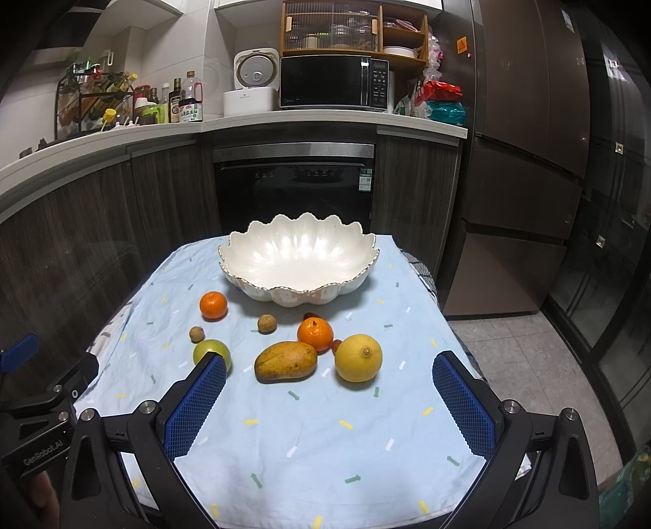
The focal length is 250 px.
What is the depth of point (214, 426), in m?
0.22
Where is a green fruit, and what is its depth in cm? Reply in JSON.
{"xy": [208, 346], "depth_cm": 26.3}
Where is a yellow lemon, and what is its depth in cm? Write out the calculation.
Location: (358, 357)
Edges: (335, 358), (382, 358)
Span in pixels = 382 - 335 = 47 px
Actual span ~ 5.1 cm
Distance from the camera = focal length * actual span / span in pixels = 250 * 5.1 / 47 = 27.1 cm
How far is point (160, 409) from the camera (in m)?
0.06
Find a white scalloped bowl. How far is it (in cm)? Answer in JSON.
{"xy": [285, 261], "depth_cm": 51.0}
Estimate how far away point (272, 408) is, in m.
0.24
